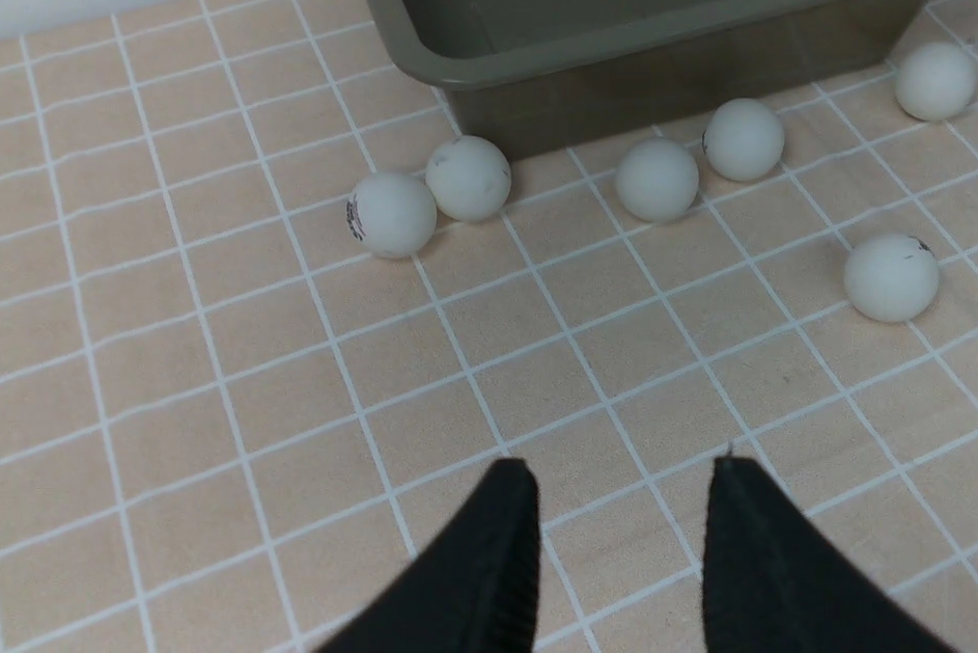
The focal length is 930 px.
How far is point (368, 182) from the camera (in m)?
0.42
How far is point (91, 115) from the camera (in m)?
0.48
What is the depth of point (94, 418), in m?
0.39
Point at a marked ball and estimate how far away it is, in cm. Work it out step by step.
Pixel: (891, 279)
Edge pixels: (843, 278), (939, 278)
Apparent span = 939 - 843 = 96 px
True span ≈ 3.9 cm
Distance from the camera = focal length · true span / apparent span = 930 · 3.9 / 96 = 37.8 cm
